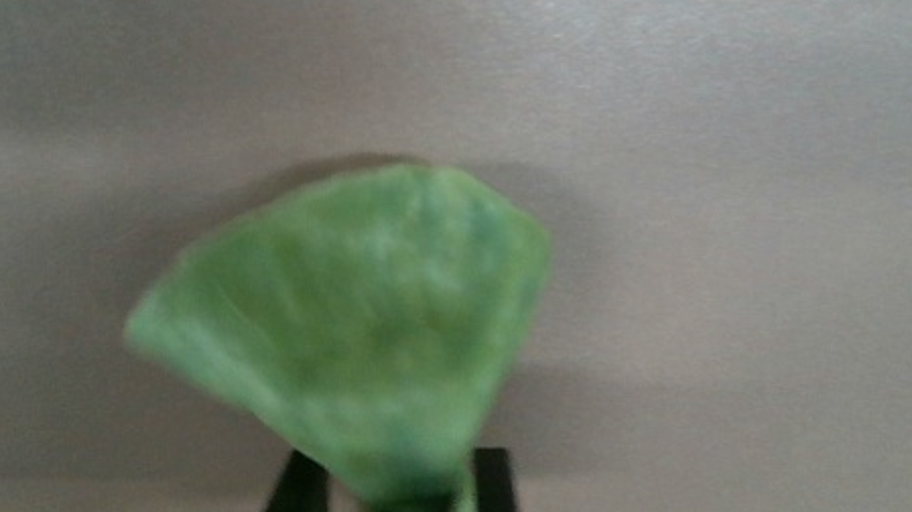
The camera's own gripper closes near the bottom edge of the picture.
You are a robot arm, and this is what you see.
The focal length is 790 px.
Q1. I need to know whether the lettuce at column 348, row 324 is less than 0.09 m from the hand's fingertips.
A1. Yes.

